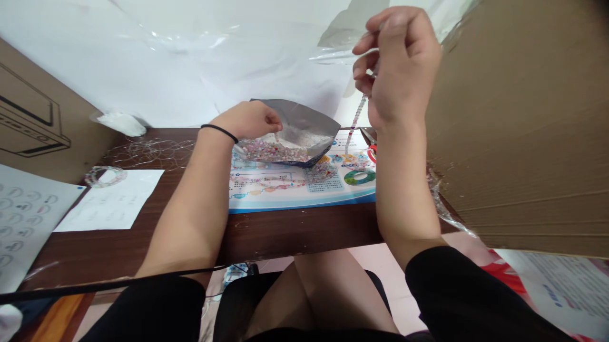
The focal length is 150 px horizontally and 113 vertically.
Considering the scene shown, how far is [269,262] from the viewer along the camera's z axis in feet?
2.624

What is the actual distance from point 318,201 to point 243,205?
14.6 cm

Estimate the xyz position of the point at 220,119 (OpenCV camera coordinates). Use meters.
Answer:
(-0.101, -0.086, 0.187)

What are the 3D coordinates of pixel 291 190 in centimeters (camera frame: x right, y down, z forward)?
(-2.3, 5.2, 31.8)

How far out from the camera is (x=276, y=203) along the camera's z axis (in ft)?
0.979

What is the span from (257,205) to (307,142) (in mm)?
229

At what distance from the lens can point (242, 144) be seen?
36.2cm

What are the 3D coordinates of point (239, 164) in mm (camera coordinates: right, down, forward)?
(-142, -23, 344)

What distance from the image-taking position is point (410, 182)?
0.187 m

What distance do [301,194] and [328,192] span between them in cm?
5.9

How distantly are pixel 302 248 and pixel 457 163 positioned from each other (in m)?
0.369

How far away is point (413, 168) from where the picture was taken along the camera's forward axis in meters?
0.181

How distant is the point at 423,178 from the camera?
0.617 feet

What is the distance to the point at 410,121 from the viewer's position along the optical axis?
0.485ft

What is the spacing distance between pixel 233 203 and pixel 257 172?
9.6 cm

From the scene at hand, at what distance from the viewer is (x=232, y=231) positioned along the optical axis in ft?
0.857

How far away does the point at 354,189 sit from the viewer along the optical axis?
0.331 m

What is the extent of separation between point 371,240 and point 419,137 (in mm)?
246
